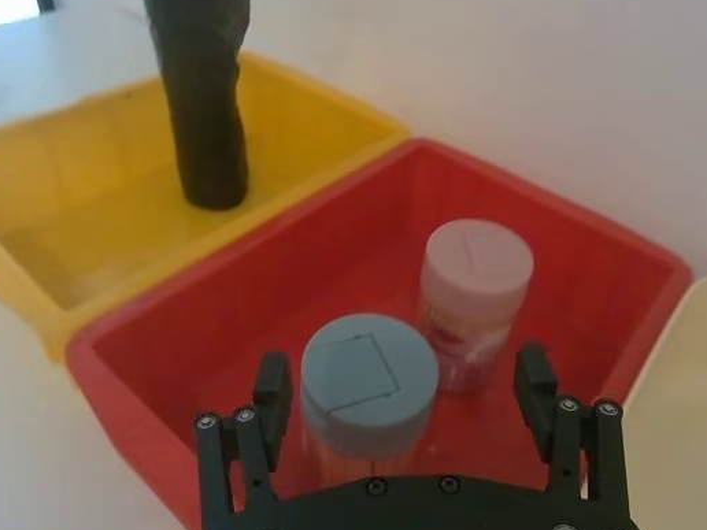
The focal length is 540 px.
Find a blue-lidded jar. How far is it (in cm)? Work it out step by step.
Location: (366, 386)
Edges: (302, 404), (434, 391)
Apparent size = √((434 − 302)² + (404 − 391)²) = 133 px
Real size ≈ 4.7 cm
Distance = focal length × real size ÷ apparent size = 540 × 4.7 ÷ 133 = 19.1 cm
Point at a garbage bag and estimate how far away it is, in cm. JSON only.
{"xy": [206, 78], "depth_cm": 31.4}
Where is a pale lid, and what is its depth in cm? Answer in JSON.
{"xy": [476, 273], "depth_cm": 23.9}
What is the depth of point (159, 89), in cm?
38.1
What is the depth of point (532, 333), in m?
0.320
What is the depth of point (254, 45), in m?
0.502
